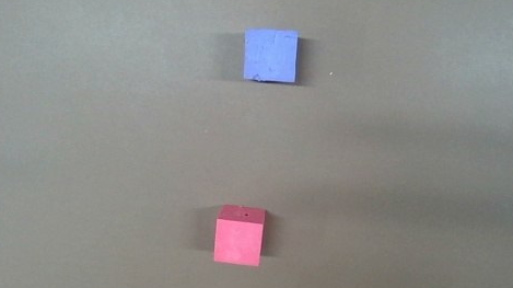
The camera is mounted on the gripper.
The width of the blue-purple cube at pixel (270, 49) is 5.9 cm.
Between the red-pink cube at pixel (238, 225) and the blue-purple cube at pixel (270, 49), the distance is 22.1 cm.
To fit around the red-pink cube at pixel (238, 225), the fingers should spread 6.1 cm.
